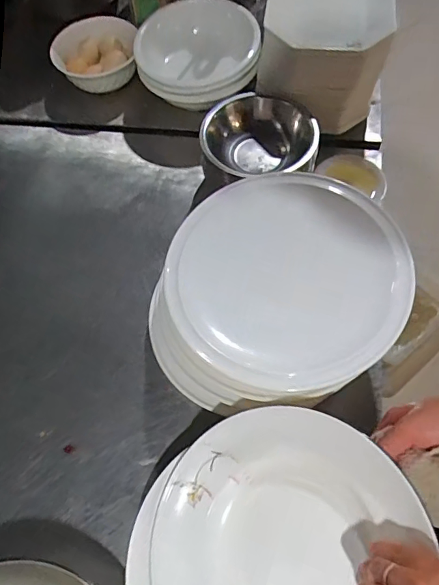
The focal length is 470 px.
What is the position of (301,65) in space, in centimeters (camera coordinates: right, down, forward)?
(13.0, -36.2, 74.2)

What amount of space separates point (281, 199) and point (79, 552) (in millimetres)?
515

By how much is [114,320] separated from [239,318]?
251mm

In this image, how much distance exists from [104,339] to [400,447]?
43.3cm

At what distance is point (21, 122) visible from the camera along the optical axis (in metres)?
0.921

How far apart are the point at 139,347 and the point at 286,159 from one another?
386mm

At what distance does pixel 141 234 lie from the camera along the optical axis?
803mm

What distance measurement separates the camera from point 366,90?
779 mm

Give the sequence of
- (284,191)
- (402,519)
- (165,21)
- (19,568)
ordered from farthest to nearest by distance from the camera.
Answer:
(165,21) → (284,191) → (19,568) → (402,519)

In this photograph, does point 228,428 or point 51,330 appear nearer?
point 228,428

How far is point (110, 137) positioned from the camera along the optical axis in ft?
2.929

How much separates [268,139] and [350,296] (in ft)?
1.161

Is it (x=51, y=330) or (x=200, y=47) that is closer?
(x=51, y=330)

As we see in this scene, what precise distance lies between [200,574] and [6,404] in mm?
352

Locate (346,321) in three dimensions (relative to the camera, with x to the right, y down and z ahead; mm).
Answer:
(151, 34, 552)

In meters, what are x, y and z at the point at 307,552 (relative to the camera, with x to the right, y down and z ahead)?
(0.095, 0.280, 0.501)

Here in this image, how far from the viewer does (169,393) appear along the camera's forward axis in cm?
65.5

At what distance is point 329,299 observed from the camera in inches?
22.30

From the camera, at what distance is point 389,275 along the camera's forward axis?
56.5 centimetres

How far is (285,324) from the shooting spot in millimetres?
552

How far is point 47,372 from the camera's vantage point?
0.671 meters

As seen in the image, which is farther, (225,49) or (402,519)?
(225,49)

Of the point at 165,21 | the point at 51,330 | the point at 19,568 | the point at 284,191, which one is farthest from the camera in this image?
the point at 165,21
